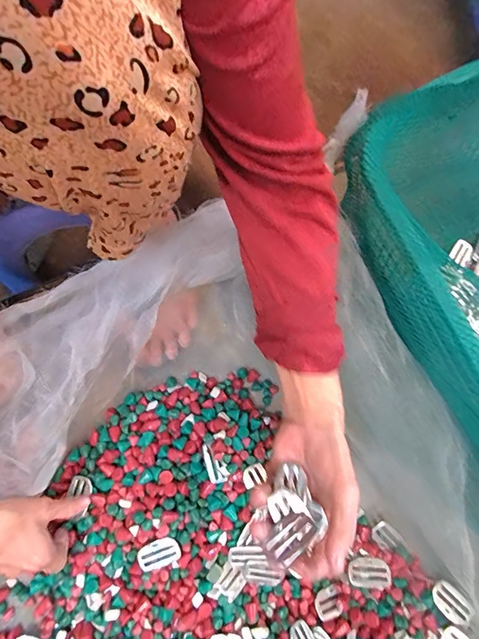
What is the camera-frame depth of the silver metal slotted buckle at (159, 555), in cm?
41.9
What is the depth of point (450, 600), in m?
0.41
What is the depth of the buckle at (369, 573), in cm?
42.4
